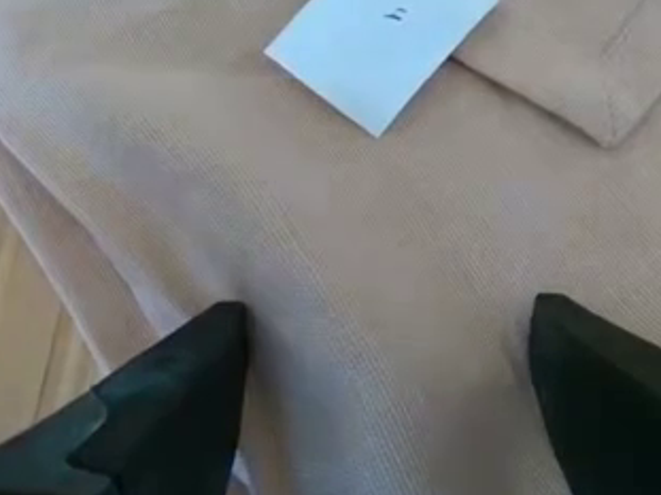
Pick the nearer of the point at 647,364 and the towel seen at 351,266. Use a full sentence.
Answer: Depth-wise, of the point at 647,364 and the towel seen at 351,266, the nearer is the point at 647,364.
Checking: how far is the small white tag seen at 381,22 from my camera right now? Use a full sentence.
Answer: The small white tag seen at 381,22 lies at roughly 11.8 centimetres from the camera.
Which is farther out, the point at 645,270 or the point at 226,400? Use a full sentence.
Answer: Out of the point at 645,270 and the point at 226,400, the one further from the camera is the point at 645,270.
Camera-to-point at 22,398 range? Use a full sentence.
Answer: The depth of the point at 22,398 is 10.8 centimetres.
The point at 523,417: less than 15 centimetres from camera? Write 1 for yes and 0 for no.
Answer: 1
